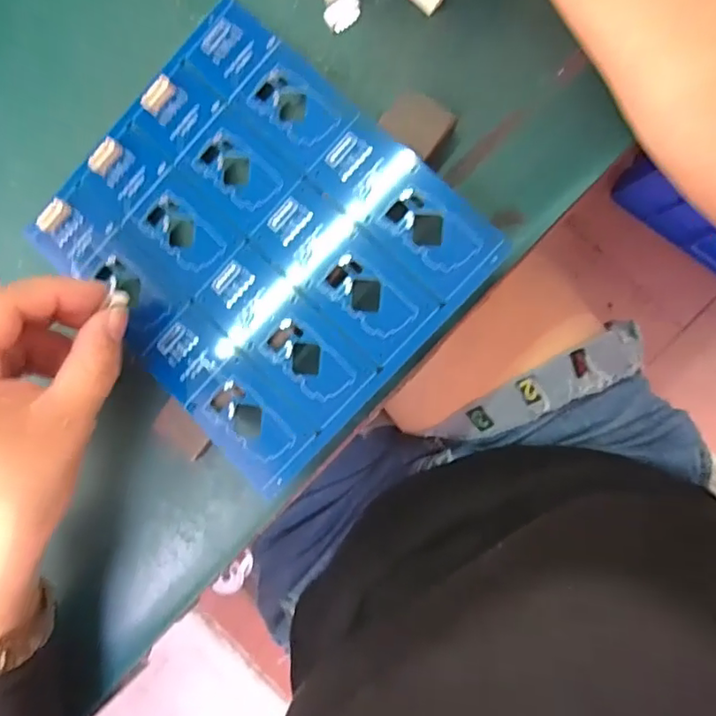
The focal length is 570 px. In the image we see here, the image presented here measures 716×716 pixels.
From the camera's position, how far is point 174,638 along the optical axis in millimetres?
938

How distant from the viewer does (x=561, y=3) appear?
23.4 cm

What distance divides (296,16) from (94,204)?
138 millimetres

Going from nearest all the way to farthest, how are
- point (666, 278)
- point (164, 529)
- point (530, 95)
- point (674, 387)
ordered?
point (530, 95) → point (164, 529) → point (666, 278) → point (674, 387)

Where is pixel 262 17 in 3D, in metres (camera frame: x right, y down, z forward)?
(-0.047, -0.169, 0.274)

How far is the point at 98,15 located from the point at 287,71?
0.366 ft

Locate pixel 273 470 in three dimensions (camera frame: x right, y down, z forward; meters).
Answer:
(-0.040, 0.052, 0.265)

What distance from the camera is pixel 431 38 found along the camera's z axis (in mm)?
274

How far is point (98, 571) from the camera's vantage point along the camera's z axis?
30.9cm

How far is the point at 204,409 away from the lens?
273mm

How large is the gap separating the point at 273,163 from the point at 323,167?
2.5cm

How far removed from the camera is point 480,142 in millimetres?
272

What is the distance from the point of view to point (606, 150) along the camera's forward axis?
262 mm

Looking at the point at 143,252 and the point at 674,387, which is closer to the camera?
the point at 143,252

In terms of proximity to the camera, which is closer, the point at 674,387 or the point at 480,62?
the point at 480,62

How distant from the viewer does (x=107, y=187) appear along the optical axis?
283 mm

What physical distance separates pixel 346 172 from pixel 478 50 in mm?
91

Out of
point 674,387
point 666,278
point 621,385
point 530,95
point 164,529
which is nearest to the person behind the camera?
point 530,95

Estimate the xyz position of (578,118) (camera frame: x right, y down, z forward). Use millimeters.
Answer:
(102, -112, 262)

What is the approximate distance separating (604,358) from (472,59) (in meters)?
0.211

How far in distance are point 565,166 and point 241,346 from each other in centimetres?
17.5

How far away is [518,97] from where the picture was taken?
26.8 cm
